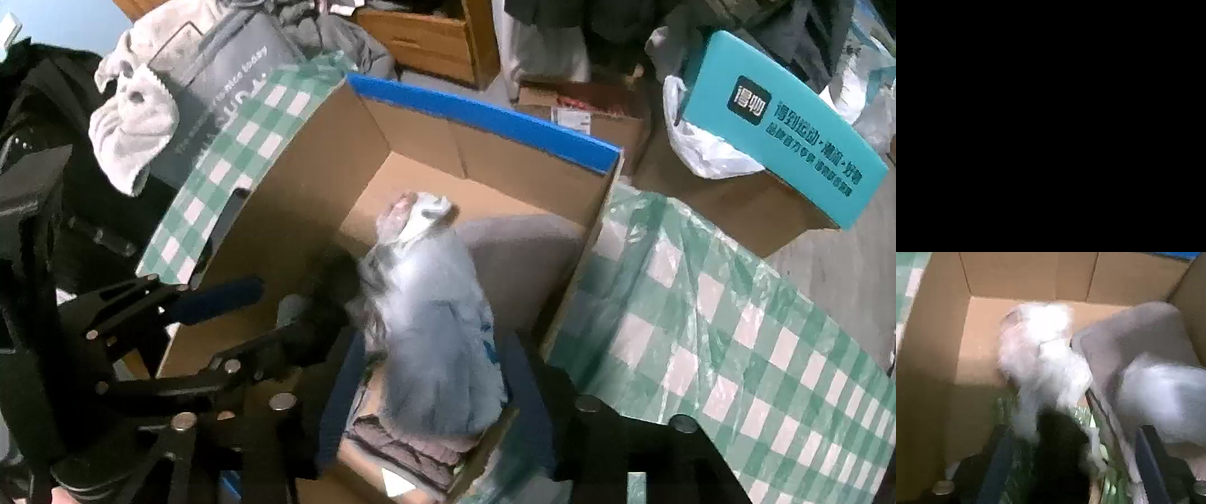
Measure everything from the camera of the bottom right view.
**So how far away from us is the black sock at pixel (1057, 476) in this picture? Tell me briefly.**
Roughly 21.9 cm from the viewpoint.

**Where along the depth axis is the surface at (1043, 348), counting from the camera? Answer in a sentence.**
It's roughly 24.3 cm from the lens.

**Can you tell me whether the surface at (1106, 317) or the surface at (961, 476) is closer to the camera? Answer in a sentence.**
The nearer one is the surface at (961, 476).

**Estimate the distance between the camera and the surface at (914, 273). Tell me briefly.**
Estimated at 30.5 cm.

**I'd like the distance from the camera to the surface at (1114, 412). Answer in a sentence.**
It's roughly 23.0 cm from the lens.

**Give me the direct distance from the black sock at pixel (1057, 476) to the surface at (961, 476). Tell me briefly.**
14.1 cm

